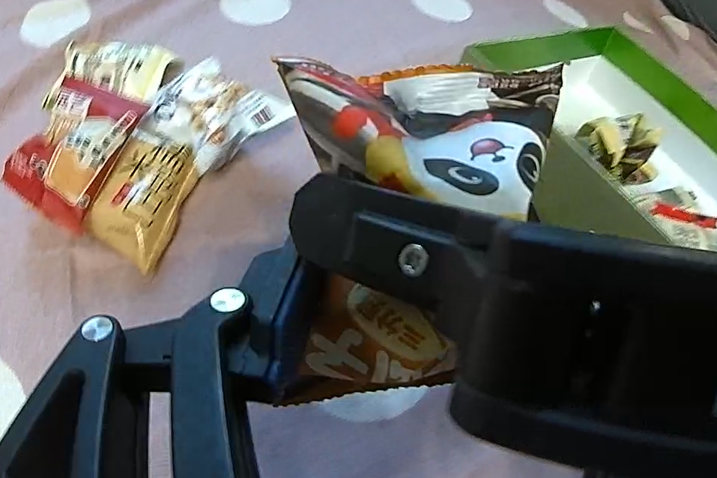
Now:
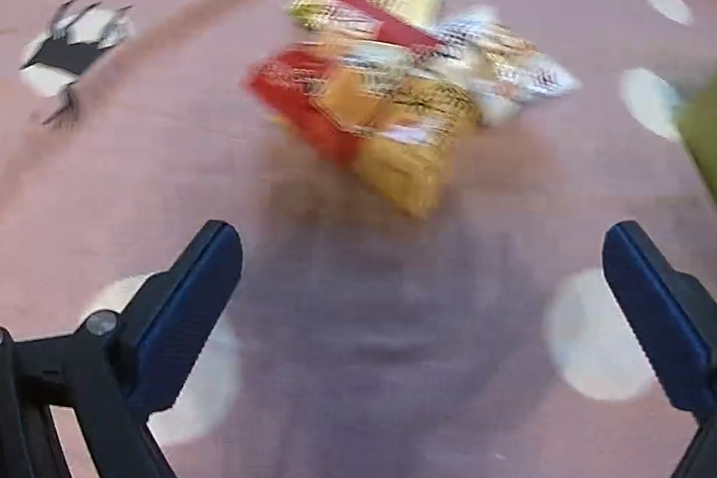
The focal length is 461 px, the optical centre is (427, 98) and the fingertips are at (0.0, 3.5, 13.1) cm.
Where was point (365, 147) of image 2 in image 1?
[92, 215]
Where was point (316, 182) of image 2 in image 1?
[70, 253]
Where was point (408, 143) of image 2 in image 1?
[123, 204]
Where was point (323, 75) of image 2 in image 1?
[50, 158]
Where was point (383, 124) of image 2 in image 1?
[100, 192]
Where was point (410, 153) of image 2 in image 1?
[125, 213]
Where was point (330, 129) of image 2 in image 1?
[61, 205]
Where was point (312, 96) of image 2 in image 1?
[44, 179]
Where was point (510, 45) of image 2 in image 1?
[219, 92]
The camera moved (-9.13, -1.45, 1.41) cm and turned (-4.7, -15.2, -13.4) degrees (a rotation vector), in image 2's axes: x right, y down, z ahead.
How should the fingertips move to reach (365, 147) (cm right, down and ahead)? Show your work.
Match in image 1: (92, 215)
Lens distortion: too large to triangulate
Depth: about 20.2 cm
Right of the camera = (x - centre x) * depth / focal length = (365 - 427) * 20.2 / 461 = -2.7 cm
Down from the camera = (y - centre y) * depth / focal length = (147 - 98) * 20.2 / 461 = 2.1 cm
From the fingertips = (right, down, depth) - fingertips = (-2.7, 2.1, 20.2) - (0.0, 3.5, 13.1) = (-2.7, -1.4, 7.1) cm
Between the fingers? no
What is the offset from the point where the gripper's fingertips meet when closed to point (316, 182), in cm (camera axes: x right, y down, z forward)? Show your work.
Match in image 1: (70, 253)
Lens distortion: too large to triangulate
Depth: about 20.7 cm
Right of the camera: about -5.1 cm
Down from the camera: about 3.9 cm
From the fingertips = (right, down, depth) - fingertips = (-5.1, 3.9, 20.7) - (0.0, 3.5, 13.1) = (-5.1, 0.4, 7.6) cm
Between the fingers? no
